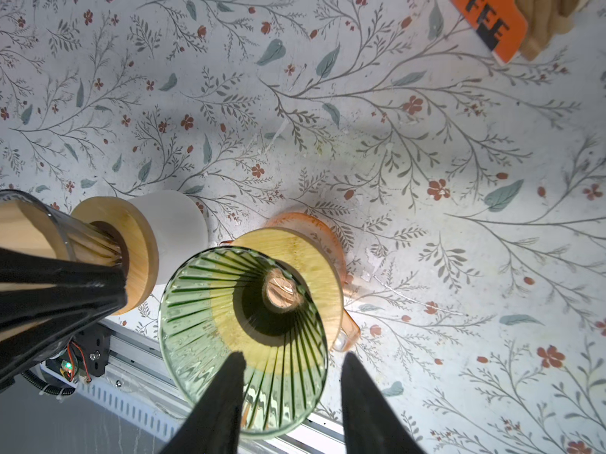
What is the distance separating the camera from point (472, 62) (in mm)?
221

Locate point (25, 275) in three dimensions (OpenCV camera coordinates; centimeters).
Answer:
(-10.9, 1.8, 9.6)

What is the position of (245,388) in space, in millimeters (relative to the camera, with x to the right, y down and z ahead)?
(-36, 93, 158)

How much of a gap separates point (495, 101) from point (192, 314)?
0.282 metres

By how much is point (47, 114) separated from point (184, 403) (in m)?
0.423

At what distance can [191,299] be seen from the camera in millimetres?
152

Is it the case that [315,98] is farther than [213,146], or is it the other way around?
[213,146]

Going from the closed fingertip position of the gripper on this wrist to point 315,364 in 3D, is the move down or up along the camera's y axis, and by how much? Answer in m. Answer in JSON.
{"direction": "down", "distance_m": 0.018}

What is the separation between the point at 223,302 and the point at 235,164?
0.526 feet

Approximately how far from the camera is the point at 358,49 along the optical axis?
0.790ft

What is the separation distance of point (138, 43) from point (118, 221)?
228 mm

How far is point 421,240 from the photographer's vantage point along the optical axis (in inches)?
9.66

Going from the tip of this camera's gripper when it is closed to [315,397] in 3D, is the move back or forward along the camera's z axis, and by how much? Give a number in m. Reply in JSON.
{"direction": "forward", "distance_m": 0.029}

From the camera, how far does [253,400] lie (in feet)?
0.490

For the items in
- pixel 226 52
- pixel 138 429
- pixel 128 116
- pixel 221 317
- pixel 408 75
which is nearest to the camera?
pixel 221 317

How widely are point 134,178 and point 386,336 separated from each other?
0.348 m

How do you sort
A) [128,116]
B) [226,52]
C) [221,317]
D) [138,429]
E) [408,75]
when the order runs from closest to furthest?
[221,317] → [408,75] → [226,52] → [128,116] → [138,429]

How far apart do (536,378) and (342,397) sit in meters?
0.245

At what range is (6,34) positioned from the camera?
0.350 m

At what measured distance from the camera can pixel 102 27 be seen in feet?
1.011

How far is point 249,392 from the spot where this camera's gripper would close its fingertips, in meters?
0.080

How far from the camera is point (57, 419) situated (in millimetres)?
404

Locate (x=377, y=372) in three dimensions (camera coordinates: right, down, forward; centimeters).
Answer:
(7.6, 14.0, 26.9)

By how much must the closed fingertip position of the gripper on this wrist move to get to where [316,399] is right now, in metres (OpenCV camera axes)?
(0.011, 0.028, 0.027)

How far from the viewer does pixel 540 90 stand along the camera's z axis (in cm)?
21.2

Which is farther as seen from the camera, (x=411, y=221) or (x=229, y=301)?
(x=411, y=221)
